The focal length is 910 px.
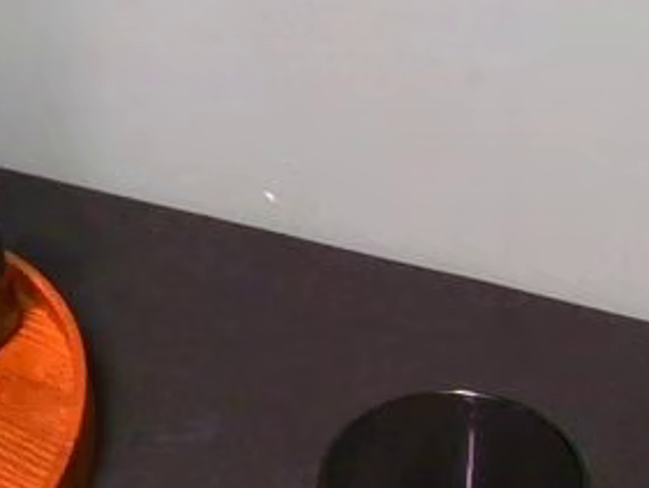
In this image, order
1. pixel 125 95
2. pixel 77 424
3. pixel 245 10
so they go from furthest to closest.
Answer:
pixel 125 95, pixel 245 10, pixel 77 424

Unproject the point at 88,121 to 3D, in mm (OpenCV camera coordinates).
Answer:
(-119, -61, 491)

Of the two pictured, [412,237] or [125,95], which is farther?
[125,95]

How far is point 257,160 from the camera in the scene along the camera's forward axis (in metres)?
0.448

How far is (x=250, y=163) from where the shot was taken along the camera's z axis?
0.450m

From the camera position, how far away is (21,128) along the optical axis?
0.517 m

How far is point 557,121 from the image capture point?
1.193 feet

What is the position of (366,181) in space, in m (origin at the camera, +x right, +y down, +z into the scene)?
(0.020, -0.028, 0.422)

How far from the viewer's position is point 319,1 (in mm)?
395

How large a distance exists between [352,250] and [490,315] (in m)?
0.081

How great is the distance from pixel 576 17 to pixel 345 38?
9.9cm

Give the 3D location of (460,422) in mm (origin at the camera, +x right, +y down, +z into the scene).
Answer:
(38, 50, 249)

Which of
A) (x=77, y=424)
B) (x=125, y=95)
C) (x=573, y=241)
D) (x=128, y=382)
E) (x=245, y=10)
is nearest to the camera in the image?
(x=77, y=424)

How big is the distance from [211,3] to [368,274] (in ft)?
0.450

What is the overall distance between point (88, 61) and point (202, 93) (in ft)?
0.214

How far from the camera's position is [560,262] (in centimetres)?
38.9

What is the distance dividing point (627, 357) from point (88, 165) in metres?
0.302

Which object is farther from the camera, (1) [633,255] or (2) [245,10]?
(2) [245,10]

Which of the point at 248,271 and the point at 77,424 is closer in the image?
the point at 77,424

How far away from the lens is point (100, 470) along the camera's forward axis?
30.5 centimetres

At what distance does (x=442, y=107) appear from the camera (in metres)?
0.387

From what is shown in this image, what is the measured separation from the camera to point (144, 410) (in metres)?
0.331

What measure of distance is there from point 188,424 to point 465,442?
0.114m
